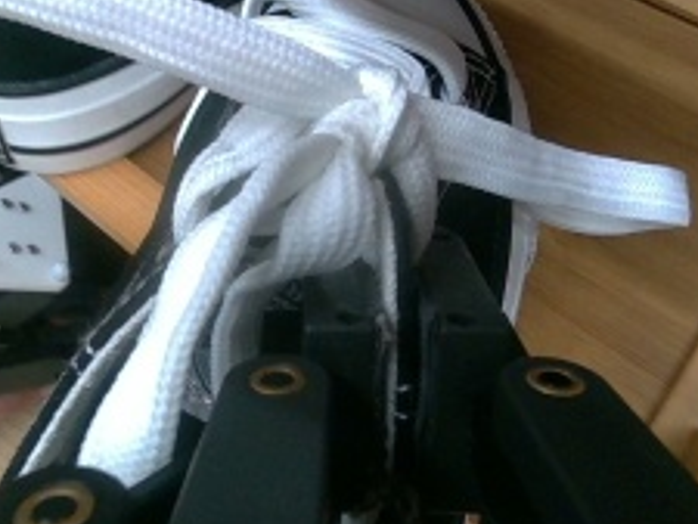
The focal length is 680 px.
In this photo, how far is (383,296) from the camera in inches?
3.55

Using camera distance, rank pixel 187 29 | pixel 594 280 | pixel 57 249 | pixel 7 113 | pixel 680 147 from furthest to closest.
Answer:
pixel 57 249 > pixel 680 147 > pixel 594 280 > pixel 7 113 > pixel 187 29

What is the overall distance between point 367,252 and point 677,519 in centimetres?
5.0

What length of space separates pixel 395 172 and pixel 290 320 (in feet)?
0.084

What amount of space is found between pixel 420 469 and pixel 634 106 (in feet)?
0.636

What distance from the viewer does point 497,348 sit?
8.0 cm

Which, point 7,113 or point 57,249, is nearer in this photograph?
point 7,113

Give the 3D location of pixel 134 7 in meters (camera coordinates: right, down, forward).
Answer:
(-0.026, -0.031, 0.079)

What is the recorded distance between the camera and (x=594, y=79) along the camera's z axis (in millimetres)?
243

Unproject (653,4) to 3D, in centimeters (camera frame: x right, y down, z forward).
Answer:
(11.8, -10.1, 26.6)

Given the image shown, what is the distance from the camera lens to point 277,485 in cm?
5.8

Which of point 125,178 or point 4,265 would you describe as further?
point 4,265

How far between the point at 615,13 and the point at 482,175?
193 millimetres

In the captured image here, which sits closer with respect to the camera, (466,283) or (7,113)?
(466,283)

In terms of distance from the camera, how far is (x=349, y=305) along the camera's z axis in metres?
0.086

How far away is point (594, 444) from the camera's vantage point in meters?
0.064

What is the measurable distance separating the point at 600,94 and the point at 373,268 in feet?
0.582

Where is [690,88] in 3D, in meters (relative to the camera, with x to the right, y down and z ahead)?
(0.120, -0.062, 0.243)

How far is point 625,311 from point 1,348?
0.238 metres

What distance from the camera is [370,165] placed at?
0.306 feet

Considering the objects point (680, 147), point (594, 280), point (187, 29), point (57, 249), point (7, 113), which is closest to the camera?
point (187, 29)

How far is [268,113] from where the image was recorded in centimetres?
9.4

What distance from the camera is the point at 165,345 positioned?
0.267 feet
